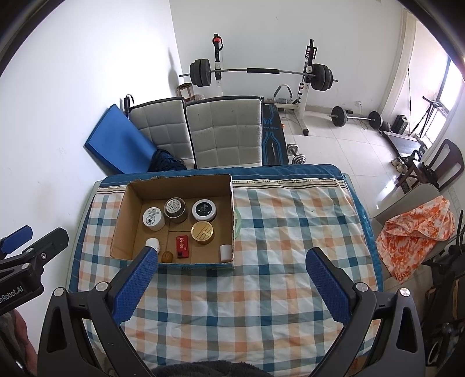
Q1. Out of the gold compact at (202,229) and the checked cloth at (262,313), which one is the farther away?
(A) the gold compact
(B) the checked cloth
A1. A

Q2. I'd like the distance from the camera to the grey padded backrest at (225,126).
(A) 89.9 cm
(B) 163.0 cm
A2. A

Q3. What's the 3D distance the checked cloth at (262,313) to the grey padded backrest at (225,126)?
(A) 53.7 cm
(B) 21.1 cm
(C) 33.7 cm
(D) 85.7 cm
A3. D

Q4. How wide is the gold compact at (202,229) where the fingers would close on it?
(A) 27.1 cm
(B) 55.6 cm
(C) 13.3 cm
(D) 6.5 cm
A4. D

